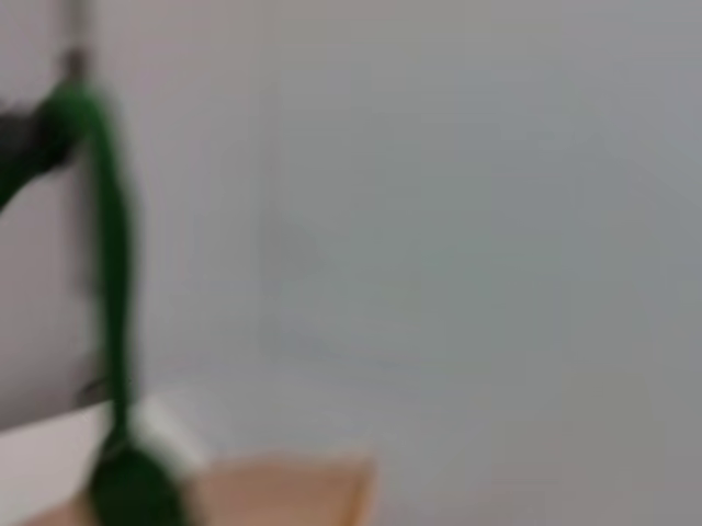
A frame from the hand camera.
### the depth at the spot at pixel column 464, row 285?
39.7 cm

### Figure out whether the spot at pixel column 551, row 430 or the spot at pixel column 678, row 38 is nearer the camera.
the spot at pixel column 678, row 38

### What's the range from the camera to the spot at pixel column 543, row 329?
35.8 cm

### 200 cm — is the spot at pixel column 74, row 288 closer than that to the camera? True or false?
true

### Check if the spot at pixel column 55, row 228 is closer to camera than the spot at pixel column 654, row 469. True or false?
false

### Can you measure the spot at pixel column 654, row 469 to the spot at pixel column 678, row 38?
19.7 cm

